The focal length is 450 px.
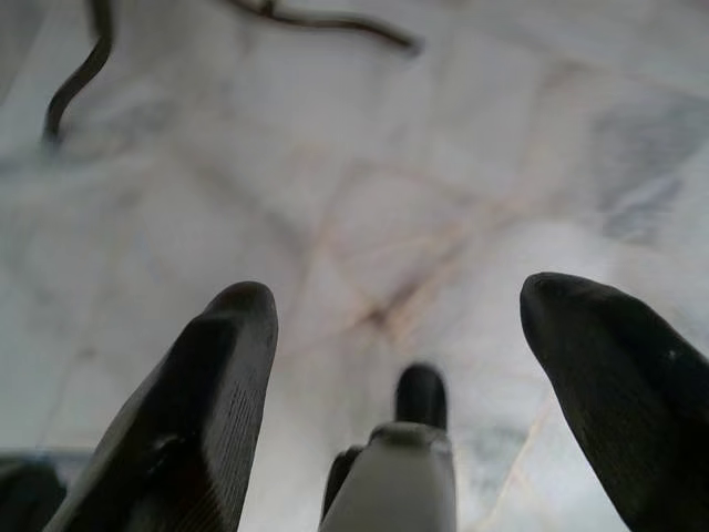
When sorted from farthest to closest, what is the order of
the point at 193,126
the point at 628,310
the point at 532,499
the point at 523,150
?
the point at 193,126
the point at 523,150
the point at 532,499
the point at 628,310

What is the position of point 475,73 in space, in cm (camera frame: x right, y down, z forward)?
(20.8, -32.4, 75.9)

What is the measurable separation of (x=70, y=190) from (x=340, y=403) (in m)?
0.626

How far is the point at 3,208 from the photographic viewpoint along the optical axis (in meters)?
0.819

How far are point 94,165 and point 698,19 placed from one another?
111.6cm

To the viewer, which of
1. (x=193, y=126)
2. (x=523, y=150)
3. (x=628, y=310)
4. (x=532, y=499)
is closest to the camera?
(x=628, y=310)

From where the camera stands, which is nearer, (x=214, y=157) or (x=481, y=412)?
(x=481, y=412)

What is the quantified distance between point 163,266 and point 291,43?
46.1 cm

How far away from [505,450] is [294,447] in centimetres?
29.0

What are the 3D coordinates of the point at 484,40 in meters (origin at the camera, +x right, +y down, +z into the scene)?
(0.230, -0.393, 0.781)

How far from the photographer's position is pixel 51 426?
0.713m

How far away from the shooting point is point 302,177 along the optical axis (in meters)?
0.735

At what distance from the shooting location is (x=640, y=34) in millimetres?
790

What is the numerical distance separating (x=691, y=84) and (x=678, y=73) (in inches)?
1.18

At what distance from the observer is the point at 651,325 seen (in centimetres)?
6.9

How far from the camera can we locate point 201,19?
32.76 inches

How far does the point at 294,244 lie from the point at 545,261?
37.4 cm

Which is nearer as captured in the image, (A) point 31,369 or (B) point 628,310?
(B) point 628,310

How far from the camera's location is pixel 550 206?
0.659 metres

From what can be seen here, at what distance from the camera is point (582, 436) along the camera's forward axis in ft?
0.269

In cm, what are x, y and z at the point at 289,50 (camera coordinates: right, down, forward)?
(-11.7, -38.8, 80.9)

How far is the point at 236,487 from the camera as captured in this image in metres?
0.067

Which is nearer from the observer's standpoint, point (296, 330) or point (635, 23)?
point (296, 330)
